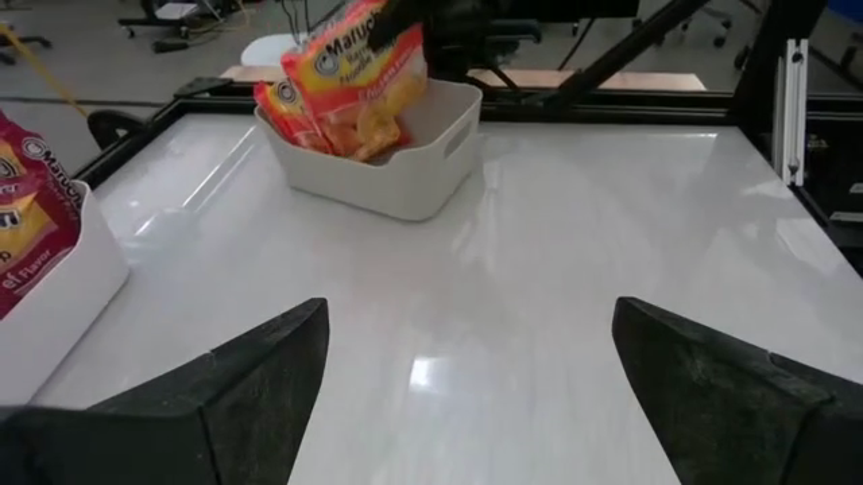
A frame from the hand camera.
**Question:** From the camera's view, does the packet at (x=358, y=82) add to the count of things on the gripper's right side?
**Answer:** no

**Question:** Would you agree or disagree with calling it a mistake to say the packet at (x=358, y=82) is right of the gripper from the camera's view?
**Answer:** agree

